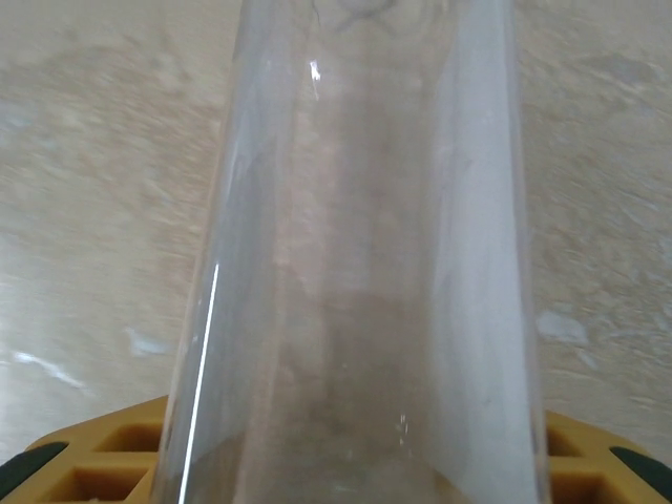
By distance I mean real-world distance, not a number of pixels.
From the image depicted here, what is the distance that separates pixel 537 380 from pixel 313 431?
0.063 metres

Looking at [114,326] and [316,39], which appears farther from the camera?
[316,39]

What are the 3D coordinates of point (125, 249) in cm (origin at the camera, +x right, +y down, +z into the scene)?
(-6.3, 0.0, 12.5)

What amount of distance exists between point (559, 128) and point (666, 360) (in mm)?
77

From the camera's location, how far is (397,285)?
0.122m

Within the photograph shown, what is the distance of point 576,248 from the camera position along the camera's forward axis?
125 mm

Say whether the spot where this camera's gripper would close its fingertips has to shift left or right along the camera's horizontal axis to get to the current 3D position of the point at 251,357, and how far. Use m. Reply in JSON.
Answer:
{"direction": "left", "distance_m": 0.024}

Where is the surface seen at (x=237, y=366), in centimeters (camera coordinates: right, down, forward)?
(-2.7, 3.3, 11.5)

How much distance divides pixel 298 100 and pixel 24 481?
0.401ft

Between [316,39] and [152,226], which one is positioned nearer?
[152,226]

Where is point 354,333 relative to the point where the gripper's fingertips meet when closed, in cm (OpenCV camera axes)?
(0.5, -1.0, 2.4)

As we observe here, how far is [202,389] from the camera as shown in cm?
11.4

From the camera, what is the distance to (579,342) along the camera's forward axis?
0.117 metres

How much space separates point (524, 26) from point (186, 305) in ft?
0.500

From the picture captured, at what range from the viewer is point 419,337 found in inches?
4.61

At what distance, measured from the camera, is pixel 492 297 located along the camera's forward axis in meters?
0.121

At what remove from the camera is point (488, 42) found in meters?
0.148

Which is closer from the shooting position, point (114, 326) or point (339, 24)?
point (114, 326)

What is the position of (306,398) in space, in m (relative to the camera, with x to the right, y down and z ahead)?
(-0.007, 0.040, 0.112)

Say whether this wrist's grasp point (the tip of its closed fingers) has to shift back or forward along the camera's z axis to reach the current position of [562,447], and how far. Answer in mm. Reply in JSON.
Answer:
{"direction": "back", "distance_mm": 28}

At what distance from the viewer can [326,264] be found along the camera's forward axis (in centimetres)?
12.3

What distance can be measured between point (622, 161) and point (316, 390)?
0.122 metres

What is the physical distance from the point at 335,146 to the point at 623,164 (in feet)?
0.309

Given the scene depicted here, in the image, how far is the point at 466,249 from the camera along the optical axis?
0.410ft

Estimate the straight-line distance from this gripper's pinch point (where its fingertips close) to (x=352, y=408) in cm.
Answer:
2.0
